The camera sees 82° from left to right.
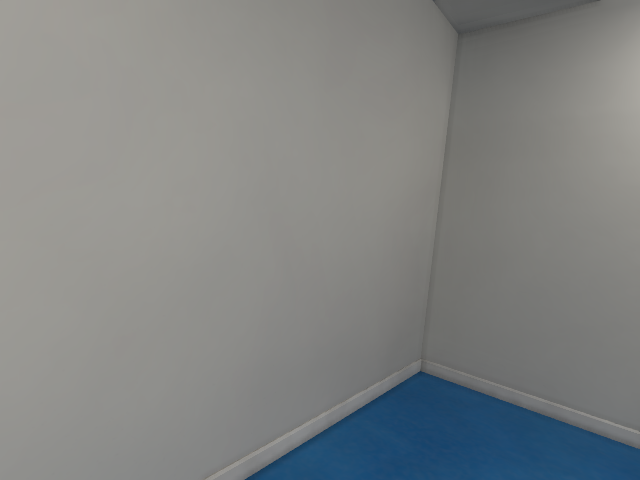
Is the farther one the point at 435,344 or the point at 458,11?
the point at 435,344

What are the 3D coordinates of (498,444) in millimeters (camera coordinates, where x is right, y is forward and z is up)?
(1001, 2060, -1147)

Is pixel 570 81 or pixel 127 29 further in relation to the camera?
pixel 570 81

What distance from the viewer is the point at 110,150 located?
3.467 ft

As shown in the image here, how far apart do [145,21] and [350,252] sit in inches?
54.74

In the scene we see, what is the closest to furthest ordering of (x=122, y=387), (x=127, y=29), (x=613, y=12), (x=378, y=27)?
(x=127, y=29)
(x=122, y=387)
(x=378, y=27)
(x=613, y=12)

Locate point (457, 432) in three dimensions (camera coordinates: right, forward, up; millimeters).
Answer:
(802, 2142, -1122)

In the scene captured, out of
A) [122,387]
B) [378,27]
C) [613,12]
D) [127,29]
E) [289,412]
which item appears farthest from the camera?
[613,12]

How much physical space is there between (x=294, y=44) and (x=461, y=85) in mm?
1808

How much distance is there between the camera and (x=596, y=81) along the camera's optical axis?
2.32 m

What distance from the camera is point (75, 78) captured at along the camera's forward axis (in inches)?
38.28

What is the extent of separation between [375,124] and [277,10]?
84.7 centimetres

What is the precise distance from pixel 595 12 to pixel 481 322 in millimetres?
2166

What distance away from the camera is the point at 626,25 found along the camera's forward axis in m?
2.23

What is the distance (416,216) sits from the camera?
2.67 meters

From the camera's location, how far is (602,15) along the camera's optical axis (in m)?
2.31

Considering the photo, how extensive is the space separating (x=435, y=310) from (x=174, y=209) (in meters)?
2.33

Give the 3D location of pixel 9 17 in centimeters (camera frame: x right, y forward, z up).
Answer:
(-72.6, 85.9, 52.0)

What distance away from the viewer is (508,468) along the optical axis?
1855mm

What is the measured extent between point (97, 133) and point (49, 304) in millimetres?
483

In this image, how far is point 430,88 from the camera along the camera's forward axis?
2608mm

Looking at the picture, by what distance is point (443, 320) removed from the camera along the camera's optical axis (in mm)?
2913

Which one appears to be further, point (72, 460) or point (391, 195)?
point (391, 195)
